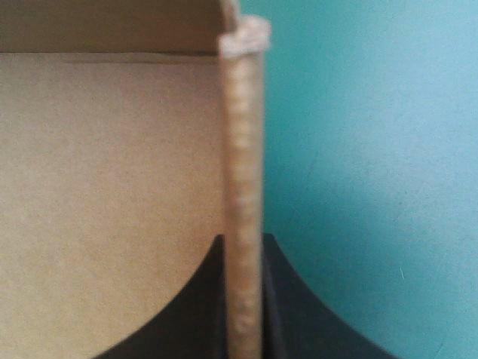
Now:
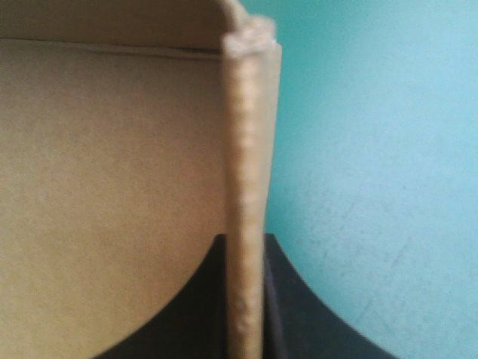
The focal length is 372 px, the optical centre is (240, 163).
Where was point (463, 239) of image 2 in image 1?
[348, 143]
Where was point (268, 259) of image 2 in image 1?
on the gripper
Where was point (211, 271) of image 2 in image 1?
on the gripper
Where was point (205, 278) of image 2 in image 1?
on the gripper
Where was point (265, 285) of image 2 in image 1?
on the gripper
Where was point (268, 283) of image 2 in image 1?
on the gripper
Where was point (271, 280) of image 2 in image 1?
on the gripper
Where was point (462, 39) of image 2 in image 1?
out of view
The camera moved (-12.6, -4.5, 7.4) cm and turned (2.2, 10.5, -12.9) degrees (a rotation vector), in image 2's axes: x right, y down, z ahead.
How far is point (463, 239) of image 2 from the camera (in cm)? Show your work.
Same point in image 1: (348, 143)
Lens distortion: small
Without the rotation = (348, 143) rotated by (-2.2, -10.5, 12.9) degrees = (278, 174)
Shift in x = 278 − 463 = -185 px
Pixels from centre = 278 − 240 = 38 px
Depth = (focal length × move right − pixels from centre × move ahead) / shift = (372 × (-12.6) − 38 × 7.4) / (-185) = (-4687.2 − 281.2) / (-185) = -4968.4 / (-185) = 26.9 cm
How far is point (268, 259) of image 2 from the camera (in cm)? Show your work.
Same point in image 1: it moves with the camera, so can't triangulate
Depth ≈ 10.0 cm
